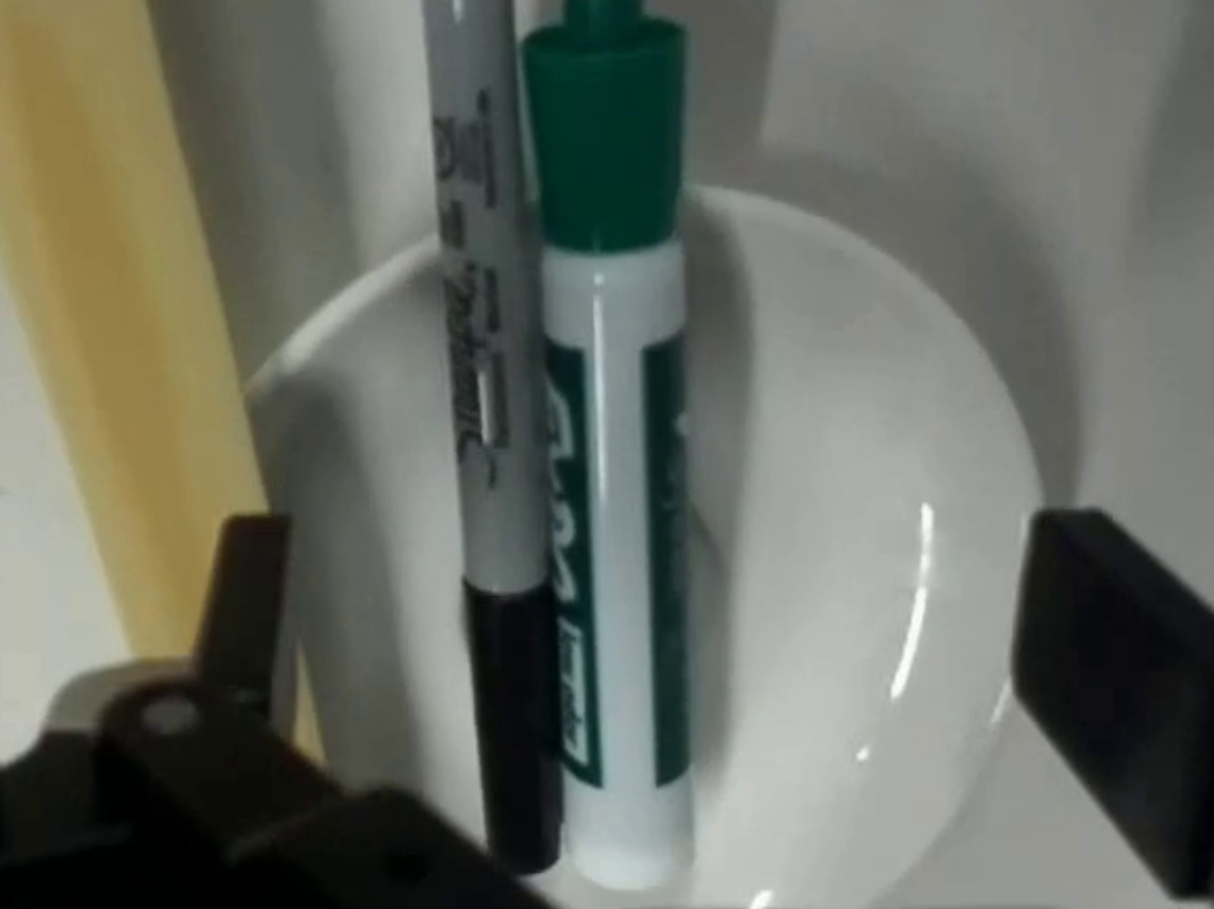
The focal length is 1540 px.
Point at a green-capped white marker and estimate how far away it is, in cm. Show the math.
Location: (600, 59)
Endpoints: (547, 435), (684, 433)
Size in pixels = sqrt((684 - 547)**2 + (435 - 433)**2) = 137 px
Actual size ~ 1.7 cm
Depth = focal length * actual size / size in pixels = 1540 * 1.7 / 137 = 19.1 cm
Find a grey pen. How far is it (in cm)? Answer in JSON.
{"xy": [489, 238], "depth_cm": 18.6}
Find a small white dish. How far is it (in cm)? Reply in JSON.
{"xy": [863, 466], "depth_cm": 21.9}
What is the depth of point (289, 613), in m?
0.137
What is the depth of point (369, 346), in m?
0.204
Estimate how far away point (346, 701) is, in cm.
22.1
